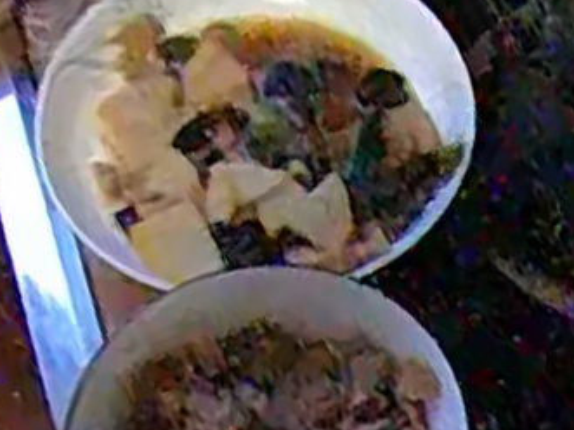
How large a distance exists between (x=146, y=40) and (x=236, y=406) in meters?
0.222

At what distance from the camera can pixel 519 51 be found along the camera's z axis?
629mm

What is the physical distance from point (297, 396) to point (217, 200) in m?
0.113

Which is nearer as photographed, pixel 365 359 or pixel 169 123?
pixel 365 359

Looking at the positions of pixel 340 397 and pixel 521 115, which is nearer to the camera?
pixel 340 397

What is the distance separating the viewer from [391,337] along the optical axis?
53.8 cm

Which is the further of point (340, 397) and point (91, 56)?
point (91, 56)

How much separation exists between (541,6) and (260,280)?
8.32 inches

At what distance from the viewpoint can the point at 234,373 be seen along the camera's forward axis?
541 mm

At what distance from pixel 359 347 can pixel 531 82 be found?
15.8cm

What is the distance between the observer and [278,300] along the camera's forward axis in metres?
0.540

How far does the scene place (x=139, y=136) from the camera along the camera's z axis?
0.661 meters

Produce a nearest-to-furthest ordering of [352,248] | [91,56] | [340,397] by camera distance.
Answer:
[340,397] → [352,248] → [91,56]

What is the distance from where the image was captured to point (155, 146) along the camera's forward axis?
2.148ft

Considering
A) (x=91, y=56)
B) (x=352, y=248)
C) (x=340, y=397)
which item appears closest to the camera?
(x=340, y=397)

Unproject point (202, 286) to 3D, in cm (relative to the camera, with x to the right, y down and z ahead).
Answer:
(-3.4, 3.0, 54.1)

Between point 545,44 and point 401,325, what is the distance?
168 millimetres

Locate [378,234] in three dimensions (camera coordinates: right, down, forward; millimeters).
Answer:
(42, 9, 603)

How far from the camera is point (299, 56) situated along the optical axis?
682 mm

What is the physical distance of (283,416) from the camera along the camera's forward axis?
1.752 feet

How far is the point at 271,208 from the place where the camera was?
61.0 cm

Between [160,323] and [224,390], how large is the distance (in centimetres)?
3.9

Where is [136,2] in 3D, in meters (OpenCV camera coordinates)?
(-0.075, -0.108, 0.698)
